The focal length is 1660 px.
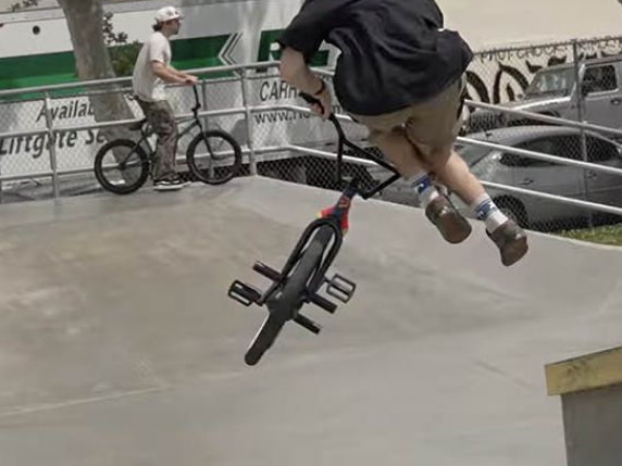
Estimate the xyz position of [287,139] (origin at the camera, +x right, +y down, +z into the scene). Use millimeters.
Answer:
(-313, -1253, 22217)

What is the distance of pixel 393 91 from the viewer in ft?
21.1

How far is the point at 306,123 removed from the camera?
72.5 feet

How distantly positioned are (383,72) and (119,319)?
18.8ft

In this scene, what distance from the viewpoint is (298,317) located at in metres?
7.03

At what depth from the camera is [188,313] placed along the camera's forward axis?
467 inches

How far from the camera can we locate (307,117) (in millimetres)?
21543

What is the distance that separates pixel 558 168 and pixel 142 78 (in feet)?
19.8

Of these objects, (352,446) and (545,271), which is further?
(545,271)

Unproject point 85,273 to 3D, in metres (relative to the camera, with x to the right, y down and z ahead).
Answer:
(-1.75, 0.31, 12.85)

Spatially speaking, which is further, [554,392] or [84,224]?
[84,224]

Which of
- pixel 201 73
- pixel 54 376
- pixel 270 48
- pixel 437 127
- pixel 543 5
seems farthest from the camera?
pixel 543 5

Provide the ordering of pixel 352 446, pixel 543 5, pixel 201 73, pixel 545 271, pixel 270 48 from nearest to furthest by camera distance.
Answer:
pixel 352 446 < pixel 545 271 < pixel 201 73 < pixel 270 48 < pixel 543 5

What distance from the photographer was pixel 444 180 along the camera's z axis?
23.8ft

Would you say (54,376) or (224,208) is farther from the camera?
(224,208)

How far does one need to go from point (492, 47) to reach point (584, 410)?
2958 cm

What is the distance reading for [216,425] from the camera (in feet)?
30.7

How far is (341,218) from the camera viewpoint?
7.18 metres

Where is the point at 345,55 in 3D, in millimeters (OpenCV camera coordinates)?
(133, -687, 6430)

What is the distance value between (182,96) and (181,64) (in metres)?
5.05

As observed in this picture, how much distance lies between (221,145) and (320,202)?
198cm

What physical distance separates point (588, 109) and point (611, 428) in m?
19.5

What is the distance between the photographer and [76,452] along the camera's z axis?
8.97 metres
